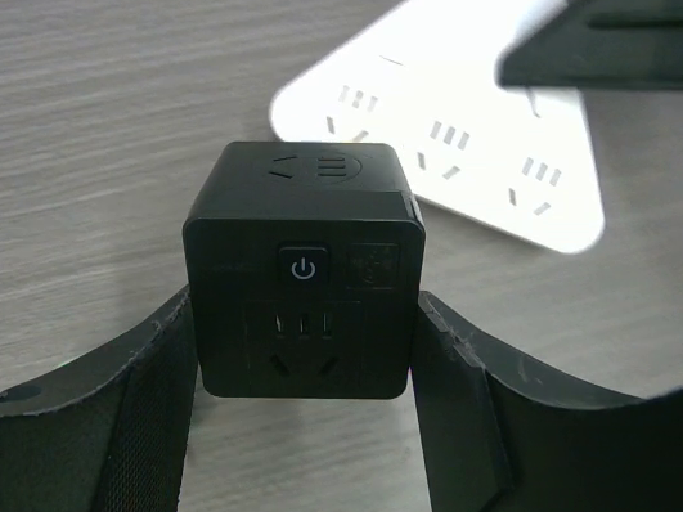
Picture this frame reflected across its vertical center line. On which side of the white triangular socket block located at (497, 156), right or left, does the black cube-shaped plug adapter located at (305, 233) land?
right

If the arm must grab whichever item is horizontally nearer the right edge of the image, which does it take, the white triangular socket block located at (497, 156) or the black cube-shaped plug adapter located at (305, 233)?
the white triangular socket block

Cutting a taut straight cable from the camera to each object, which object, the white triangular socket block located at (497, 156) or the black cube-shaped plug adapter located at (305, 233), gets the longer cable?
the white triangular socket block

If a torch held at the camera lights two identical objects, which ends up lit more strongly, the white triangular socket block located at (497, 156) or the black cube-shaped plug adapter located at (305, 233)?
the black cube-shaped plug adapter

